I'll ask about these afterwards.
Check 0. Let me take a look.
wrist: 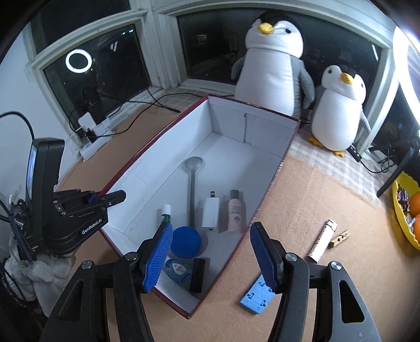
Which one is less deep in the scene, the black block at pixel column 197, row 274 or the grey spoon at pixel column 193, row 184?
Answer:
The nearer to the camera, of the black block at pixel column 197, row 274 and the grey spoon at pixel column 193, row 184, is the black block.
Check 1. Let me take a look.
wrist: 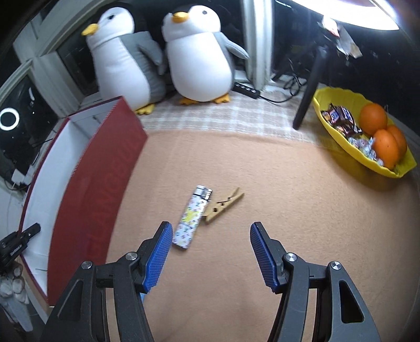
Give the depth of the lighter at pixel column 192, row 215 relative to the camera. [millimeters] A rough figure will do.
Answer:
The estimated depth of the lighter at pixel column 192, row 215 from the camera is 195mm.
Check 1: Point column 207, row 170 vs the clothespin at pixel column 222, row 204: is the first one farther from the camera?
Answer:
Yep
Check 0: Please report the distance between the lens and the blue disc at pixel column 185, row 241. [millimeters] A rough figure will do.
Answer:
The distance from the camera to the blue disc at pixel column 185, row 241 comes out to 228mm.
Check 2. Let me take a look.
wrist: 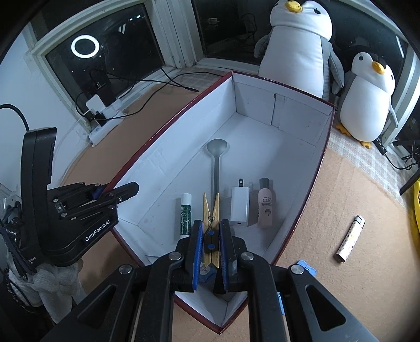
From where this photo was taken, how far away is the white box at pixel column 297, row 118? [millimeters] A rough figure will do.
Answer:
Relative to the camera, the white box at pixel column 297, row 118 sits at a depth of 243mm.
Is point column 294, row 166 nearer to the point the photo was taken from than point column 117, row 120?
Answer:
Yep
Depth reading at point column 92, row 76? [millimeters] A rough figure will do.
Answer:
Seen from the camera, point column 92, row 76 lies at a depth of 282mm.
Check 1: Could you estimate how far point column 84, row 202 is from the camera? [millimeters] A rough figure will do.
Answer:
Point column 84, row 202 appears at a camera distance of 155mm.
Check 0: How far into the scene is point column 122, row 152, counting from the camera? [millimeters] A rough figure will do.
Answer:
The camera is separated from point column 122, row 152 by 382mm.
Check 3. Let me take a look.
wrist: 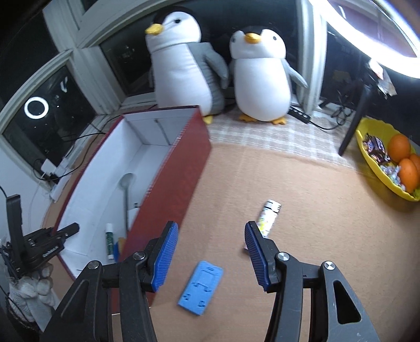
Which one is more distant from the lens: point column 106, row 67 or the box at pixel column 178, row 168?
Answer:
Between point column 106, row 67 and the box at pixel column 178, row 168, the more distant from the lens is point column 106, row 67.
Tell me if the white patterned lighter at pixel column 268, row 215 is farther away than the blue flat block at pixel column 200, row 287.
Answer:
Yep
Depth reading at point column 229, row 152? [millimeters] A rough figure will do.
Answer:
From where the picture was taken, point column 229, row 152 is about 305mm away.
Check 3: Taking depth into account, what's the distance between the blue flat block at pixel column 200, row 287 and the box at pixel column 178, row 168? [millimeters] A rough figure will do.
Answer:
The actual distance between the blue flat block at pixel column 200, row 287 and the box at pixel column 178, row 168 is close to 164mm.
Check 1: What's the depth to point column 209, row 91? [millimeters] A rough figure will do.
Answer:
Point column 209, row 91 has a depth from the camera of 270mm.
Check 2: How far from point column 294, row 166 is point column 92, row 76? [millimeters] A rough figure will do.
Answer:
The estimated distance from point column 294, row 166 to point column 92, row 76 is 535mm.
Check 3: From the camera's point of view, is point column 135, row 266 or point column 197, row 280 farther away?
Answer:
When point column 197, row 280 and point column 135, row 266 are compared by camera distance, the farther is point column 197, row 280.
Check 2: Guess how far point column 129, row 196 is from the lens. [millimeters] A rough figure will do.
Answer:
In camera coordinates, point column 129, row 196 has a depth of 182mm.
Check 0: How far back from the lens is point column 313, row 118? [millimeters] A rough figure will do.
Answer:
Point column 313, row 118 is at a depth of 302mm.
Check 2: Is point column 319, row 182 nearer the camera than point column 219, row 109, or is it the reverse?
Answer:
Point column 319, row 182 and point column 219, row 109 differ in depth, and the closer of them is point column 319, row 182.
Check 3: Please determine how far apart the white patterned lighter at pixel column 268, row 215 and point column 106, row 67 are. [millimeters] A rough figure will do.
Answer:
The real-world distance between the white patterned lighter at pixel column 268, row 215 and point column 106, row 67 is approximately 715mm.
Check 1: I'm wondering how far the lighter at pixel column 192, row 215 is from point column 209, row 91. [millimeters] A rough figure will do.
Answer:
Straight-line distance, point column 209, row 91 to the lighter at pixel column 192, row 215: 224mm.
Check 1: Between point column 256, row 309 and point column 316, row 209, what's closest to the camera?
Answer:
Checking point column 256, row 309 against point column 316, row 209, the one with less depth is point column 256, row 309.
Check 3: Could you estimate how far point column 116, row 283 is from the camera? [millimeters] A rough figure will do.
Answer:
Measured from the camera, point column 116, row 283 is 59mm away.
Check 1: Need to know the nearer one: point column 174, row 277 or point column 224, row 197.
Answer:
Comparing how far point column 174, row 277 and point column 224, row 197 are from the camera, the nearer is point column 174, row 277.
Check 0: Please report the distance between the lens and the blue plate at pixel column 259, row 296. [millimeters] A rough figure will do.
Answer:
The z-distance from the camera to the blue plate at pixel column 259, row 296 is 180mm.
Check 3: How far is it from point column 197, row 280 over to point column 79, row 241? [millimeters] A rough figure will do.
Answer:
The Euclidean distance from point column 197, row 280 to point column 79, row 241 measures 246mm.
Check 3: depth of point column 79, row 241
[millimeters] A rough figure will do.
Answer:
From where the picture was taken, point column 79, row 241 is about 230mm away.
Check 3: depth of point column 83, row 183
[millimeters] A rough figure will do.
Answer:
The estimated depth of point column 83, row 183 from the camera is 234mm.
